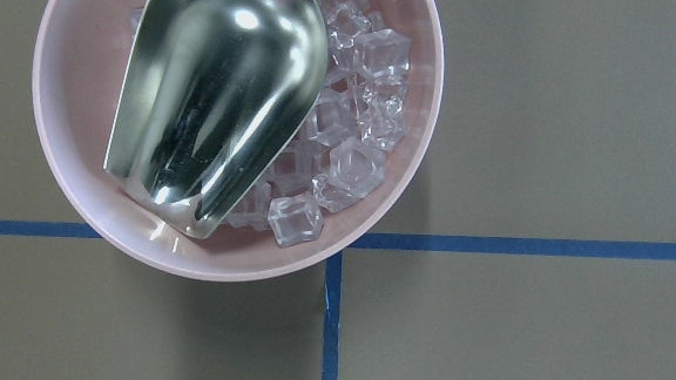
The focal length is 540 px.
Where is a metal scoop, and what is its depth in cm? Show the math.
Location: (225, 70)
Edge pixels: (134, 46), (314, 100)
Apparent size = sqrt((314 - 134)^2 + (100 - 46)^2) = 188 px
Actual size: about 9.7 cm
Distance from the camera = focal length * actual size / apparent size = 540 * 9.7 / 188 = 27.9 cm
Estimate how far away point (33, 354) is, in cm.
36.7
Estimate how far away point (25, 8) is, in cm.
38.0
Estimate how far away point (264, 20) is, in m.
0.255
